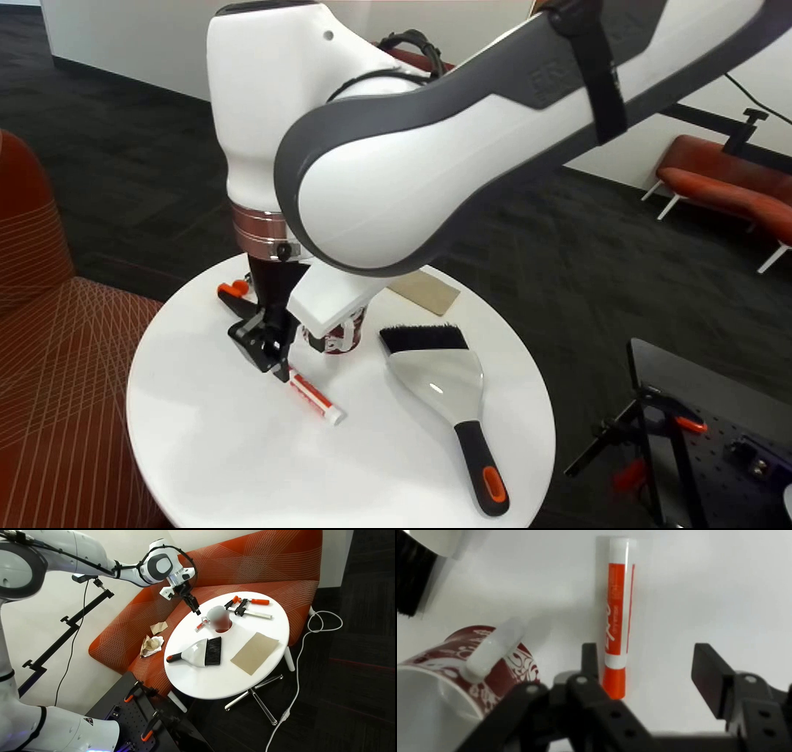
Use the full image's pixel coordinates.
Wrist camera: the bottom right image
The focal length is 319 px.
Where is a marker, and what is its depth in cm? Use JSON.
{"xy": [618, 608], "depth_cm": 22.0}
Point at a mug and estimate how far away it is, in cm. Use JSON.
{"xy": [422, 695], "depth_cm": 23.5}
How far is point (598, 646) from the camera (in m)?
0.242
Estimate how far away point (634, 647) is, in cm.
24.0
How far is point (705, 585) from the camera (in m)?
0.221
